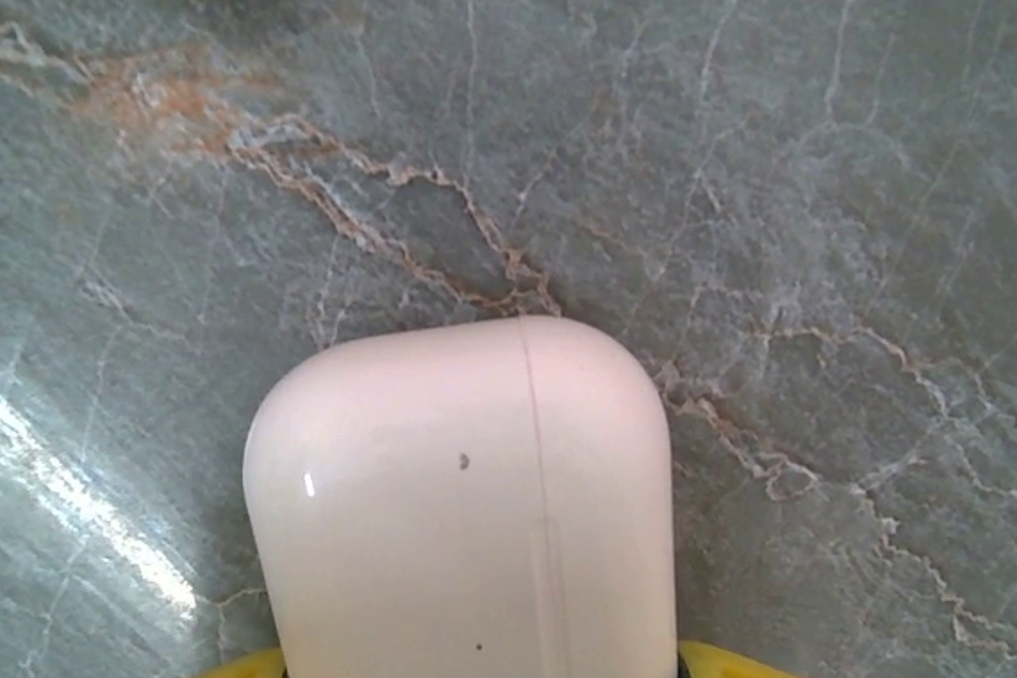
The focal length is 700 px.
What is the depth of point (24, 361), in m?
0.079
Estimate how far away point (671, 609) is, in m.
0.079
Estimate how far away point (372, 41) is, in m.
0.072
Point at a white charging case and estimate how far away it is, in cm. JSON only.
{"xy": [457, 486], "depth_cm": 6.8}
